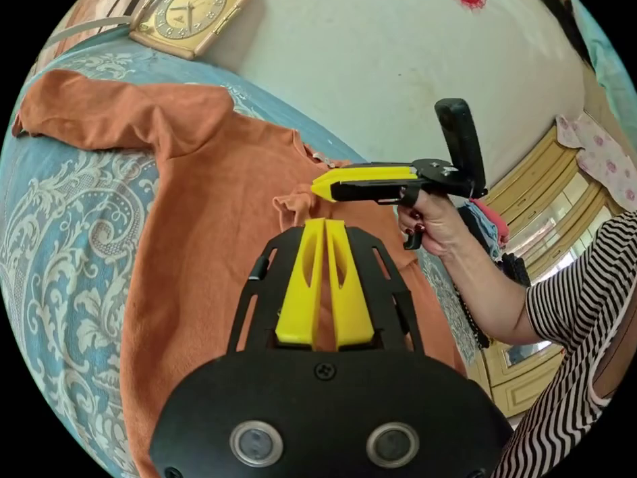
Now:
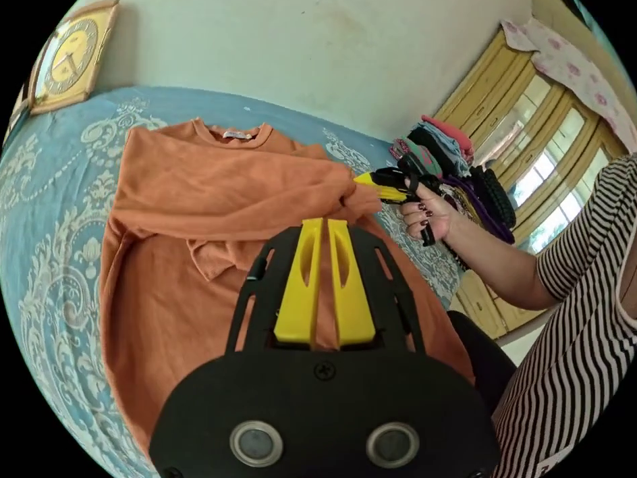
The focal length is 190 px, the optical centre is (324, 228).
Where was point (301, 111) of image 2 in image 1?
[368, 161]
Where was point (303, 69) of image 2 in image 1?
[383, 124]
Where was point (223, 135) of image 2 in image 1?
[313, 155]
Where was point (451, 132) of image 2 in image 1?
[492, 217]
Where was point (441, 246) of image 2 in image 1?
[465, 320]
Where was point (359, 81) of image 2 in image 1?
[424, 150]
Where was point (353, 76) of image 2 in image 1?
[421, 144]
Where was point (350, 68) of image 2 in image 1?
[421, 136]
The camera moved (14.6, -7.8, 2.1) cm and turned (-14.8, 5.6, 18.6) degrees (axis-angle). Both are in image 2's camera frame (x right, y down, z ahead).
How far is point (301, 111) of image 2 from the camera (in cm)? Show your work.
In image 1: (368, 161)
Lens distortion: too large to triangulate
Depth ≈ 123.6 cm
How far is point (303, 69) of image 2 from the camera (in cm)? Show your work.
In image 1: (383, 124)
Lens distortion: too large to triangulate
Depth ≈ 97.3 cm
